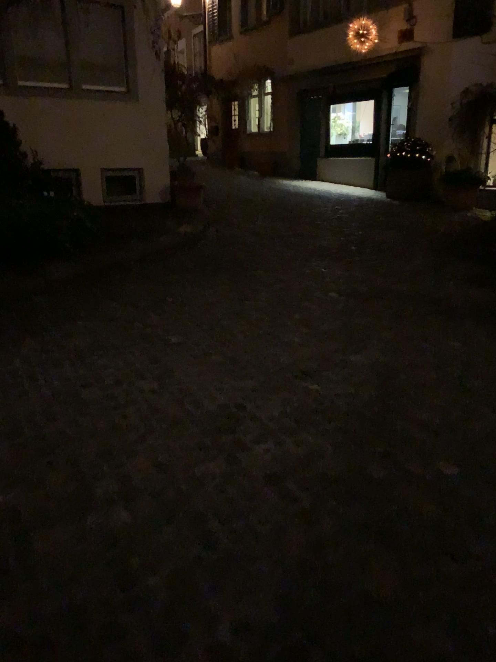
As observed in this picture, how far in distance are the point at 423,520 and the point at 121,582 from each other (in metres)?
1.11

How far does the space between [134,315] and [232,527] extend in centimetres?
255

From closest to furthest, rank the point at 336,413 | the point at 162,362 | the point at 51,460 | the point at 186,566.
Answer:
the point at 186,566 < the point at 51,460 < the point at 336,413 < the point at 162,362

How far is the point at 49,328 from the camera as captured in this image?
13.1 ft

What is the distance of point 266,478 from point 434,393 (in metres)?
1.27

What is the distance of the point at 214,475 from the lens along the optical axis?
2.31 meters

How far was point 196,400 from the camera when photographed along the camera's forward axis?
2.95m

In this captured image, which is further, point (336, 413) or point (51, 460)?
point (336, 413)

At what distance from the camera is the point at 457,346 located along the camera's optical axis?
3.74 metres

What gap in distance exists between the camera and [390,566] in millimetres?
1833

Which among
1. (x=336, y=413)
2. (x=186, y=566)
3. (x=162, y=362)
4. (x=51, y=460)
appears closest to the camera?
(x=186, y=566)

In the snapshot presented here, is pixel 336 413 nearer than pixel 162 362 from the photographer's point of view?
Yes

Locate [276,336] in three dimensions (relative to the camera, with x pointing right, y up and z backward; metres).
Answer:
(0.21, -0.09, -3.89)

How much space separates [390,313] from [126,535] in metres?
3.05

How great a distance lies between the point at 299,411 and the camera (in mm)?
2850

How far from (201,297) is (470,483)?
2979mm

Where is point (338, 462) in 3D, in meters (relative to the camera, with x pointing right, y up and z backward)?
(0.40, -0.61, -2.41)

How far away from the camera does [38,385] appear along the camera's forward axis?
3.09 m

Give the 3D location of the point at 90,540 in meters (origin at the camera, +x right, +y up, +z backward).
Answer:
(-0.55, -0.76, -1.92)

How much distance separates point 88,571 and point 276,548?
2.07 feet

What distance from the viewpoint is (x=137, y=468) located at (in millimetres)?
2348

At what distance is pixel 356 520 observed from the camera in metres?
2.05
